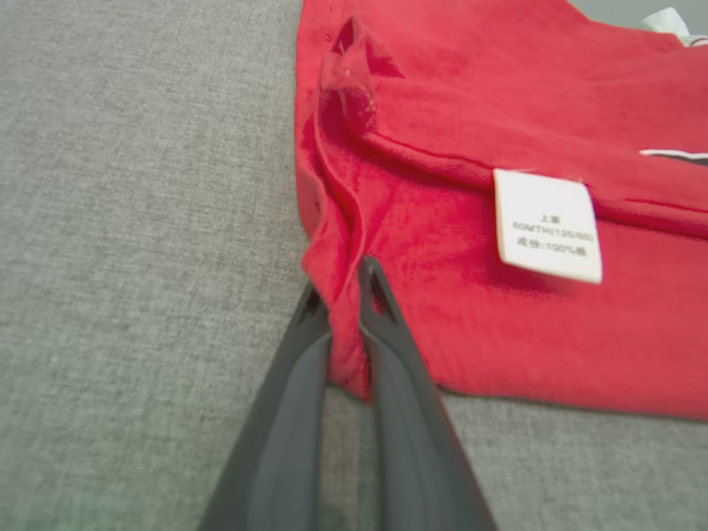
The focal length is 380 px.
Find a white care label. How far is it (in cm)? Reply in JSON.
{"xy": [545, 218], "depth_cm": 10.3}
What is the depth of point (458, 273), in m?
0.101
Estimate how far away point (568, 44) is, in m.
0.182
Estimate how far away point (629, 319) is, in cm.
10.2
